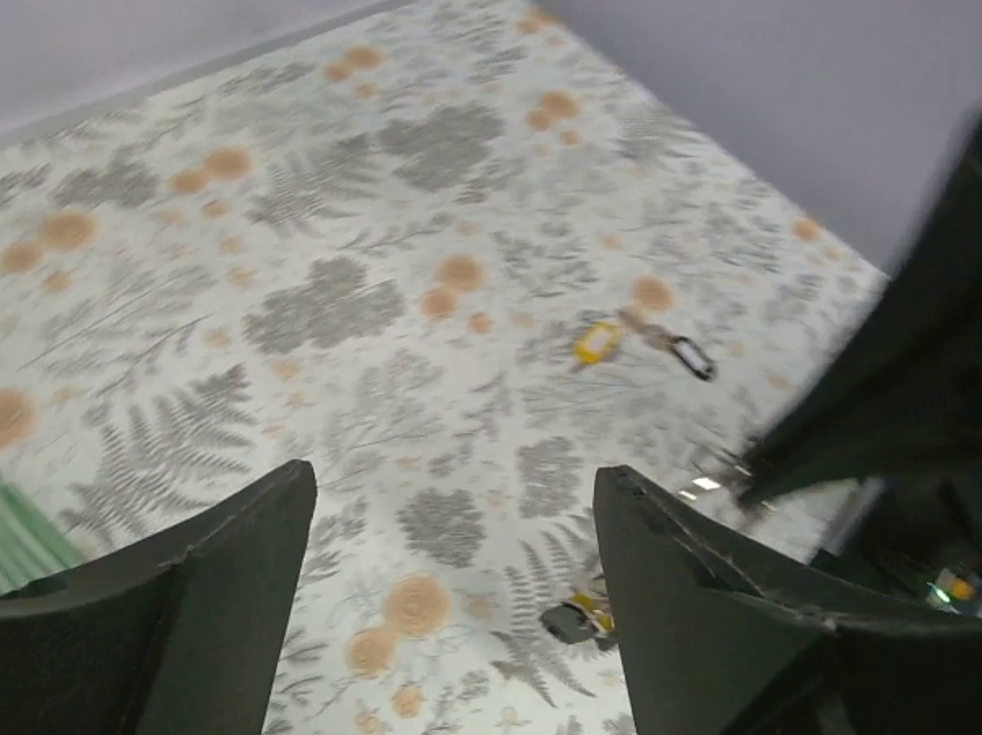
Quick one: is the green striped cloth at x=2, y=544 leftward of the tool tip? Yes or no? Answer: yes
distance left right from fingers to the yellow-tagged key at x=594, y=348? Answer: 11.5 cm to the right
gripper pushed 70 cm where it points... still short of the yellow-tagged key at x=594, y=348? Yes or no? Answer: no
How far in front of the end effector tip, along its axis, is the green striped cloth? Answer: 9.4 cm
